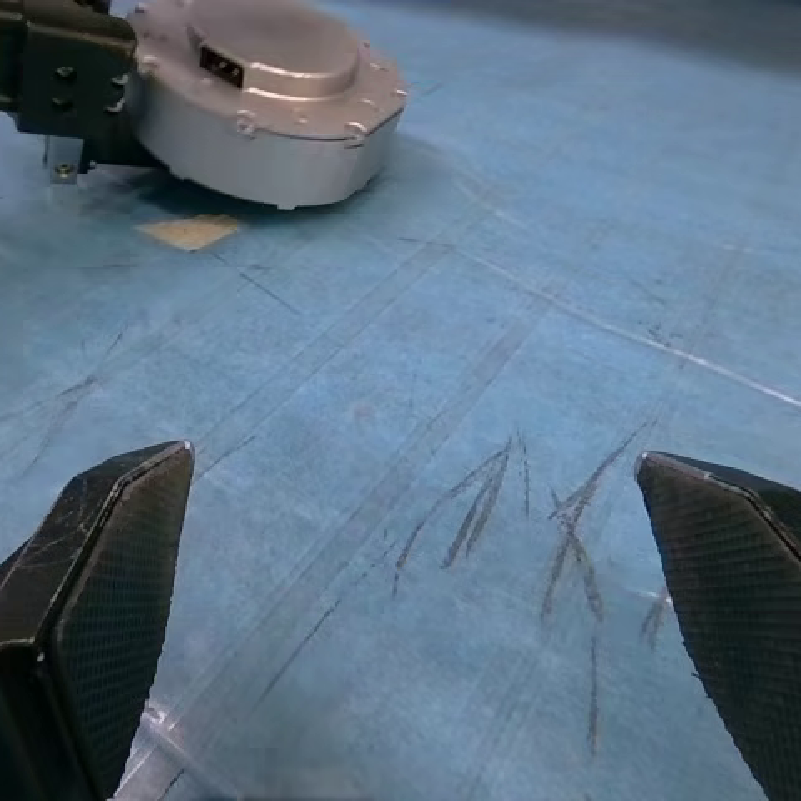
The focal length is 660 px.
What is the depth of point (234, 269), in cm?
20.0
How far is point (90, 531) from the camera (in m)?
0.071
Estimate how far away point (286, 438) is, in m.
0.155
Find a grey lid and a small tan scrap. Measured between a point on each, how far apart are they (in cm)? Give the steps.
Grey lid: pixel (286, 50), depth ≈ 20.6 cm
Small tan scrap: pixel (191, 232), depth ≈ 21.5 cm
Gap in the image plane ≈ 6.4 cm
Depth gap = 21.5 - 20.6 = 0.9 cm
Total distance = √(gap in the image plane² + depth gap²) = √(6.4² + 0.9²) = 6.5 cm
